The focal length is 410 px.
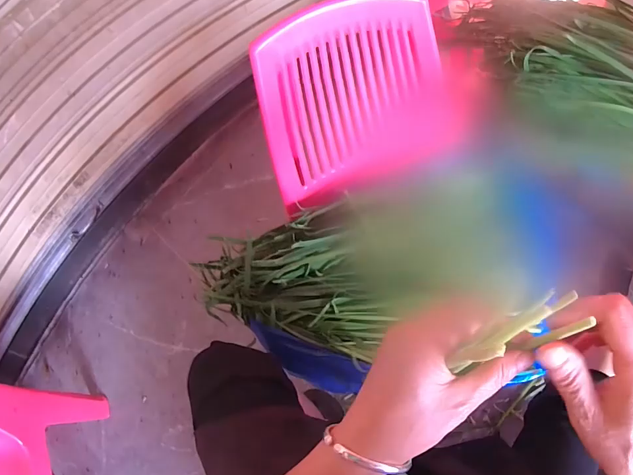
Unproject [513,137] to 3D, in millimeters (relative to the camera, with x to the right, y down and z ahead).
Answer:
(269, -149, 513)

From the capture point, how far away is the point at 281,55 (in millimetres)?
503

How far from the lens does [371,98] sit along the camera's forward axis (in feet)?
2.01

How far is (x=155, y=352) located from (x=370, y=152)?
28.76 inches

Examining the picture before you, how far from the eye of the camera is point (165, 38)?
0.92 m

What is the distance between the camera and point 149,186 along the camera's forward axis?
3.896 feet

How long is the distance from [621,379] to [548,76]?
0.46 metres

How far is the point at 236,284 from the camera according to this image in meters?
0.57

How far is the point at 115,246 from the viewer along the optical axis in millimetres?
1119

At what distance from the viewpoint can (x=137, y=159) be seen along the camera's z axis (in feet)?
3.56

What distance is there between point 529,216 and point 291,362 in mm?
391

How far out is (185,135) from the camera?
124.0 centimetres

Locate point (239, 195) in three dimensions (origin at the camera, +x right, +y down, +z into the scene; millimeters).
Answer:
(-226, -122, 1155)

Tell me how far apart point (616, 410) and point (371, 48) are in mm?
543

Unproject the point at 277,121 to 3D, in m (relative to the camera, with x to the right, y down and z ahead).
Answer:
(-0.061, -0.164, 0.565)

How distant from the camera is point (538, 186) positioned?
50.1 centimetres

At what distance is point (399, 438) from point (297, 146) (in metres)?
0.49
